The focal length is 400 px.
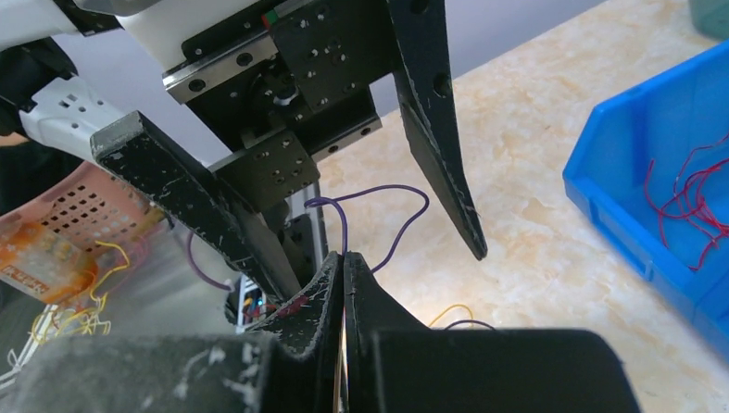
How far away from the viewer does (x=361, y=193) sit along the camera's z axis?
573mm

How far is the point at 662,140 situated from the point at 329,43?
343 mm

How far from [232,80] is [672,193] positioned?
0.397m

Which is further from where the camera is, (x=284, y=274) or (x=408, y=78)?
(x=284, y=274)

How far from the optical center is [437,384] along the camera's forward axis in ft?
0.103

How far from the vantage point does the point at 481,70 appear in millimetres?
645

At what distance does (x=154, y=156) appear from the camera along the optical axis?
137 millimetres

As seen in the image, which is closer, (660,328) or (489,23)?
(660,328)

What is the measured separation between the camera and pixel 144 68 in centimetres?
62.2

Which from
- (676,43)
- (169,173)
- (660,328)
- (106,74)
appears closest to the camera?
(169,173)

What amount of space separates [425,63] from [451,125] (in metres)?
0.028

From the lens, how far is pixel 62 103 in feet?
1.190

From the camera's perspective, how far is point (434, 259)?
44.2cm

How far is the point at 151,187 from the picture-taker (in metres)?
0.144

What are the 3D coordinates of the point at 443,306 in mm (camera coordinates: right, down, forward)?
(78, 100, 400)

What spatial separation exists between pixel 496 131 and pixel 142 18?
47.9cm

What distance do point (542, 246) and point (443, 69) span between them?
0.297 metres

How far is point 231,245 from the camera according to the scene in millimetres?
164

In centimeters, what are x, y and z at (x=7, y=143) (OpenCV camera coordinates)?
(-69.0, -12.1, 75.3)

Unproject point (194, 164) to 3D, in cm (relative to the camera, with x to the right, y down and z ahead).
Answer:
(-6.6, -1.7, 15.5)

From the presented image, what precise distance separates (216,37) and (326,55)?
0.132 feet

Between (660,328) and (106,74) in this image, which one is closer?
(660,328)

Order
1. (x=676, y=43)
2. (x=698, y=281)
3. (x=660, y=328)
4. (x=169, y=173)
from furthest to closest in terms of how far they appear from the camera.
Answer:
(x=676, y=43) > (x=660, y=328) > (x=698, y=281) > (x=169, y=173)
